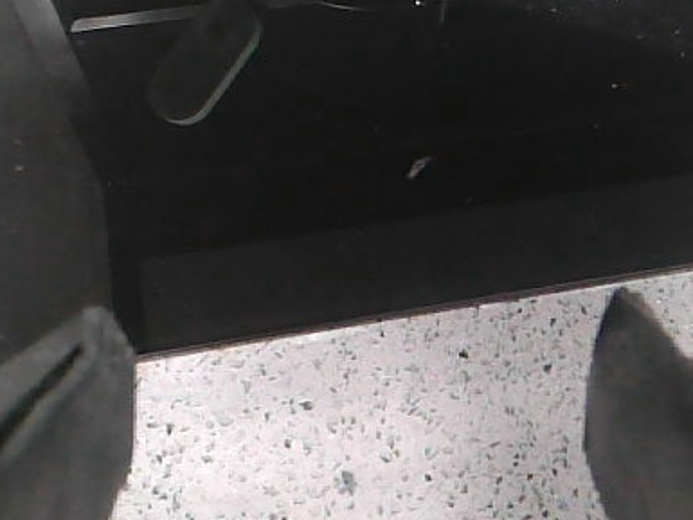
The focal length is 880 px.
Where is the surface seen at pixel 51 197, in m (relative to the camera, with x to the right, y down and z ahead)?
(-0.090, -0.019, 0.273)

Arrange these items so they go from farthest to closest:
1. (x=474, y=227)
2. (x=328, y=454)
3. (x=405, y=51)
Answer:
(x=405, y=51)
(x=474, y=227)
(x=328, y=454)

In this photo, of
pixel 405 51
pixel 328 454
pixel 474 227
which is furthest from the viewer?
pixel 405 51

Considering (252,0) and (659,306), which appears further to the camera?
(252,0)

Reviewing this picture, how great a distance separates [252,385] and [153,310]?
0.120 ft

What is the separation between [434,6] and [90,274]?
14.5 cm

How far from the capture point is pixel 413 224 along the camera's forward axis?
0.893 feet

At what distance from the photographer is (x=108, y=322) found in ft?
0.351

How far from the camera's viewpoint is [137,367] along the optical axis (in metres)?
0.257

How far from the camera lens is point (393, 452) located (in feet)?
0.823

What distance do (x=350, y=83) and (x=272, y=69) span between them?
2.6 cm

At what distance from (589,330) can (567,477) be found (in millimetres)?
44

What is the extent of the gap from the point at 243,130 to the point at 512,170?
0.286ft

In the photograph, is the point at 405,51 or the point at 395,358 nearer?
the point at 395,358

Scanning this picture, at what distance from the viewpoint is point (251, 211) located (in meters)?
0.273

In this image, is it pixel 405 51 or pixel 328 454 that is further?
pixel 405 51

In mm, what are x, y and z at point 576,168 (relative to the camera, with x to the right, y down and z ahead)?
(74, -29, 280)

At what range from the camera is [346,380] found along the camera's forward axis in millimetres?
258

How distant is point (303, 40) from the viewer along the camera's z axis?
29.6 cm

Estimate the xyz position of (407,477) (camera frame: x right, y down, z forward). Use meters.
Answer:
(0.017, 0.059, 0.249)

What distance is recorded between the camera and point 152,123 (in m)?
0.283

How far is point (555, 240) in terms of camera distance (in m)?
0.271

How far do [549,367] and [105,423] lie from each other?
0.179m
